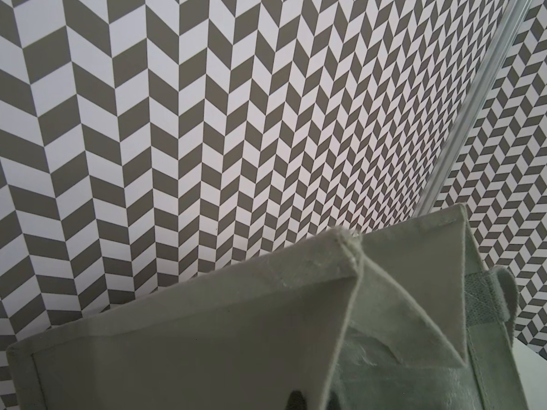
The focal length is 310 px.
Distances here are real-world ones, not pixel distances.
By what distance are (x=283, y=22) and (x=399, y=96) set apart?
0.882ft

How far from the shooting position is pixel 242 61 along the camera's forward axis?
11.74 inches

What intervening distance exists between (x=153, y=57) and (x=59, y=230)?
0.152 metres

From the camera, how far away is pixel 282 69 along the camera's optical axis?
329 millimetres

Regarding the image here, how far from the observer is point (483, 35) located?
1.868 ft

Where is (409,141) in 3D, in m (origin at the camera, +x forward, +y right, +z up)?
(0.585, 0.262, 0.112)

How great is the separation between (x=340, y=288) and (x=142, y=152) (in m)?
0.244

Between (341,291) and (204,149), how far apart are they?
0.259m

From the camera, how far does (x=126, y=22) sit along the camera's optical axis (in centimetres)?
22.9

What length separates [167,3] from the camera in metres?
0.239

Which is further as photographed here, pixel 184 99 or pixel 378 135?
pixel 378 135

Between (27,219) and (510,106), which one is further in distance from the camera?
(510,106)

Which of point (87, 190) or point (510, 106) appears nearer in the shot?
point (87, 190)

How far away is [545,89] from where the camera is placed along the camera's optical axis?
22.48 inches

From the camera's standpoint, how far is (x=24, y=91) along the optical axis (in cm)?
21.3

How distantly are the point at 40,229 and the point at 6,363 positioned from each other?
131 millimetres

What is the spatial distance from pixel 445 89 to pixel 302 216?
369 mm

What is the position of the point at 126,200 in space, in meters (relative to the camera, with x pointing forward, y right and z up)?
(0.289, -0.132, 0.002)

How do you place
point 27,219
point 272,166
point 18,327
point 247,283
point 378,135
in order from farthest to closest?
point 378,135
point 272,166
point 18,327
point 27,219
point 247,283

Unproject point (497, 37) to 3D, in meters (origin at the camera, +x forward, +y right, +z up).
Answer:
(0.599, 0.441, 0.307)

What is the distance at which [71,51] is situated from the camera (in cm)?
21.8

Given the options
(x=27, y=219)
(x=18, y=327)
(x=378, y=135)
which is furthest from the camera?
(x=378, y=135)

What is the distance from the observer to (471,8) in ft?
1.642
